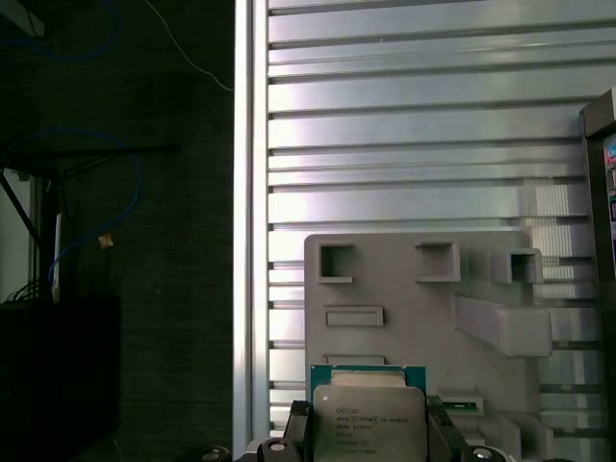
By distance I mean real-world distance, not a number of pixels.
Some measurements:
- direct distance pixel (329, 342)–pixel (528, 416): 198 mm
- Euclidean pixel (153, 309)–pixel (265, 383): 1095 mm
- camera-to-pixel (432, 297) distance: 375 mm
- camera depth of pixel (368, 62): 415 mm
